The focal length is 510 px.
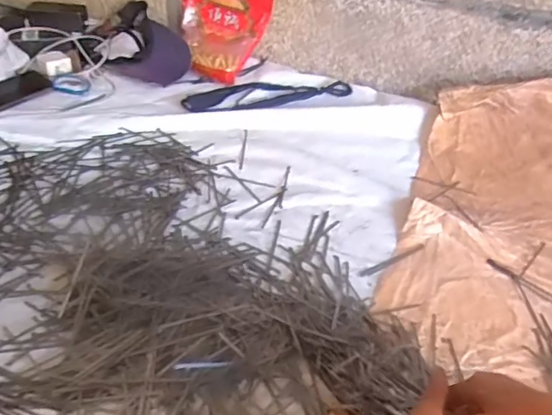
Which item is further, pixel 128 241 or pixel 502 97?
pixel 502 97

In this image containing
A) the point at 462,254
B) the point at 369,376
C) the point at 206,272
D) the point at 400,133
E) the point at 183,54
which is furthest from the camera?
the point at 183,54

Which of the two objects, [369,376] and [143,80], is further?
[143,80]

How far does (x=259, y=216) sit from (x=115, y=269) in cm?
23.5

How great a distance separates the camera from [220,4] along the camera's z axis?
1138 millimetres

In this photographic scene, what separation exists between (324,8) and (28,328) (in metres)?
0.844

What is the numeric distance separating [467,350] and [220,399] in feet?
1.025

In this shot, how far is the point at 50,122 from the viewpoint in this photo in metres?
0.931

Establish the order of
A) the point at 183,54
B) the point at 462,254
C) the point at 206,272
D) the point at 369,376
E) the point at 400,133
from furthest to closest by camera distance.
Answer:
the point at 183,54, the point at 400,133, the point at 462,254, the point at 206,272, the point at 369,376

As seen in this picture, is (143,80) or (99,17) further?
(99,17)

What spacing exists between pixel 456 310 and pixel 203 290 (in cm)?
33.9

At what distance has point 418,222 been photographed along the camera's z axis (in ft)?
2.587

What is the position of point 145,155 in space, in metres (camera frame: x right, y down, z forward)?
(-0.223, -0.089, 0.877)

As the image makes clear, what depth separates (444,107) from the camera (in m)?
1.013

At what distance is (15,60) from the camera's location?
1016mm

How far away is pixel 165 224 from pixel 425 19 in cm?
67.5

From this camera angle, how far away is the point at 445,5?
39.72 inches

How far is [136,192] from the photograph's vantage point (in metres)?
0.800

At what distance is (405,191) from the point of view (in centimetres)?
86.8

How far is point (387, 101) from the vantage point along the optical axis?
1089 millimetres

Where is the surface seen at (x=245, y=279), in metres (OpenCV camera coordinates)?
(-0.041, 0.096, 0.687)

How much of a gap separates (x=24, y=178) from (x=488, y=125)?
2.791 feet

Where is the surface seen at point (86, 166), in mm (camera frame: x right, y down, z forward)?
(-312, -68, 846)
